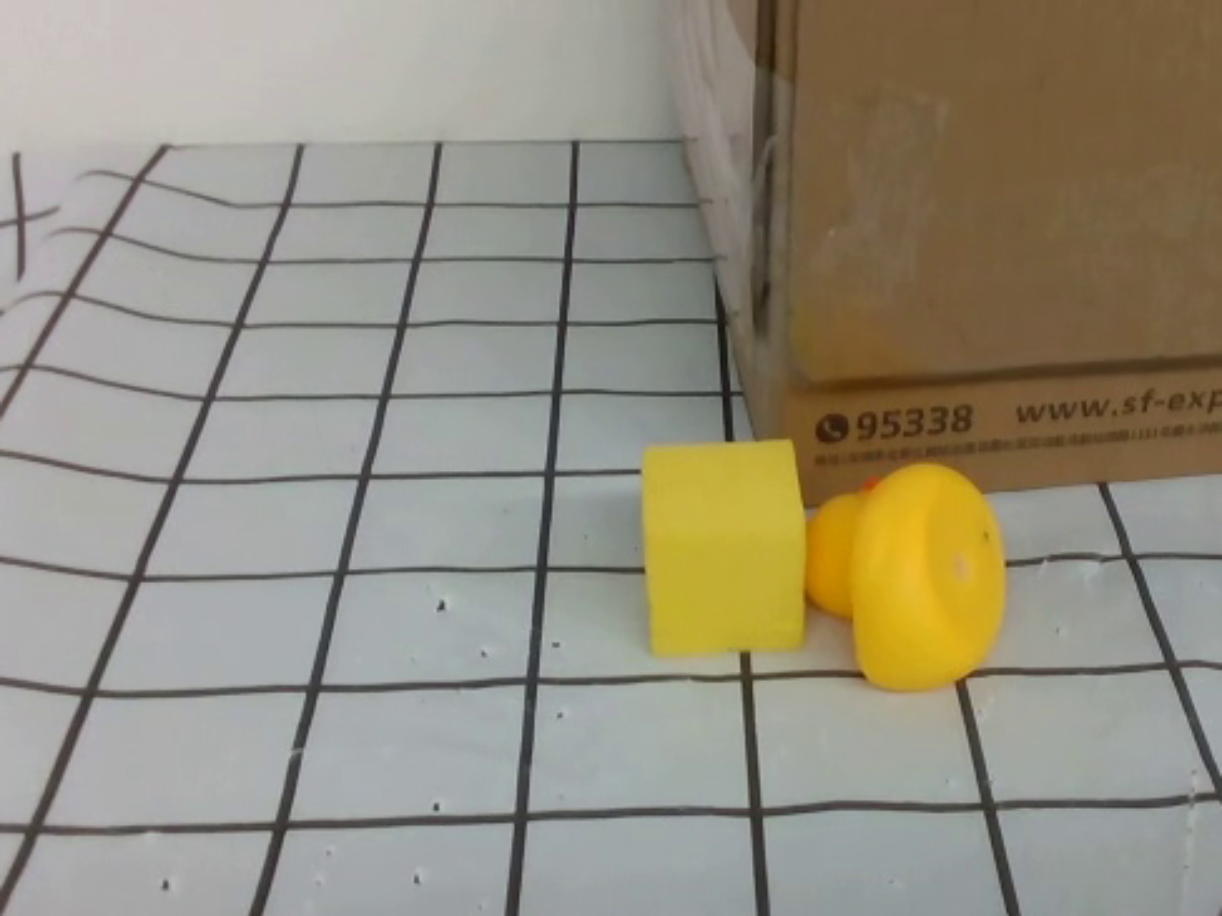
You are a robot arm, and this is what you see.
If the image is cropped to the columns between its right edge and the yellow rounded plastic toy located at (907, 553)'s center, is the yellow foam cube located at (723, 503)'s center inside the crop?
No
From the viewpoint of someone looking back toward the camera, is the yellow rounded plastic toy left of the yellow foam cube located at (723, 503)?
Yes
